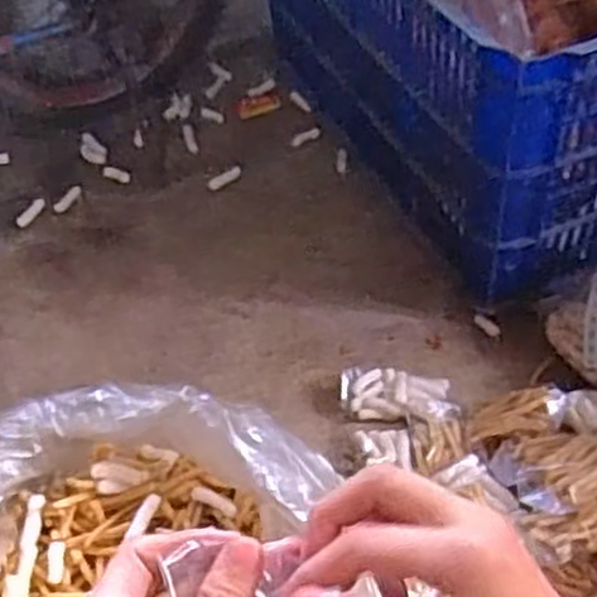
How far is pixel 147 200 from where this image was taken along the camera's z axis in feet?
3.65

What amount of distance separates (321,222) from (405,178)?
116 mm

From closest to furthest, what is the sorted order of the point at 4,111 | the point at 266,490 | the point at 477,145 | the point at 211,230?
the point at 266,490 → the point at 477,145 → the point at 211,230 → the point at 4,111

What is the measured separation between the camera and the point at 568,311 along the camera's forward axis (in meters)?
0.88

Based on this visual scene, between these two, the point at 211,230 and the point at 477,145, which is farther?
the point at 211,230

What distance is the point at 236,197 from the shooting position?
3.657ft

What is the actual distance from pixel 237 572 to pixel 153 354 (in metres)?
0.61

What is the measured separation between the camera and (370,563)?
32.4cm

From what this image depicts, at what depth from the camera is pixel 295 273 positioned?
102.5 centimetres

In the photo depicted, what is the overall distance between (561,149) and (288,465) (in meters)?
0.40

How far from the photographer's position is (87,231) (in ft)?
3.54

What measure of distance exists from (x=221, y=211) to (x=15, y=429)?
473mm

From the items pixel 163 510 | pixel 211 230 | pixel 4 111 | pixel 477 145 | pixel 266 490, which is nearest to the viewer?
pixel 266 490

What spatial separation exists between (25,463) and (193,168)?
551mm

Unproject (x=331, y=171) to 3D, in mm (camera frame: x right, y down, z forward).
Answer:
(41, -154, 1137)

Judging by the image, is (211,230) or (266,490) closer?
(266,490)

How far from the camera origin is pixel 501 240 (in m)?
0.89

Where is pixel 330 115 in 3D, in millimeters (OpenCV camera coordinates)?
(40, -222, 1149)

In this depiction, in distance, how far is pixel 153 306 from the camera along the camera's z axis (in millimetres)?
990

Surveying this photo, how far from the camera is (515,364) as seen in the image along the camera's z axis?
91.6 centimetres

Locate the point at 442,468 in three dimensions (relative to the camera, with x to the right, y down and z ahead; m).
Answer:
(0.131, 0.155, 0.796)

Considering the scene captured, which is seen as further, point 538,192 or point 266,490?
point 538,192

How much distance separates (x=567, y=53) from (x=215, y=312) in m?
0.44
